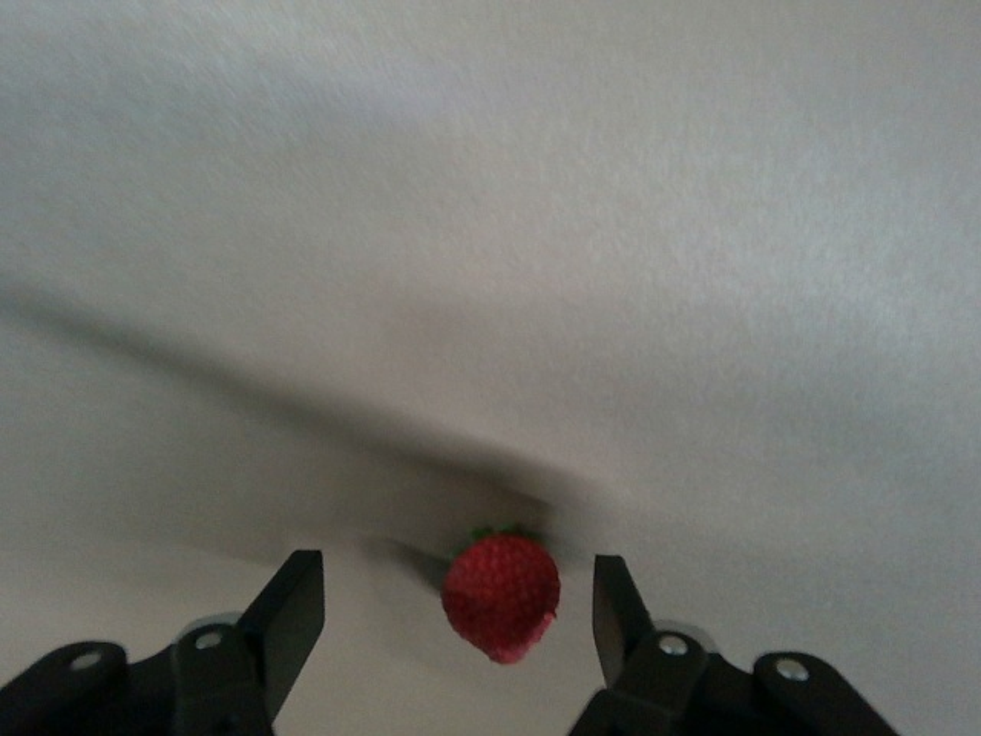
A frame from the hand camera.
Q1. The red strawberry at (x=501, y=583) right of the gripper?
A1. yes

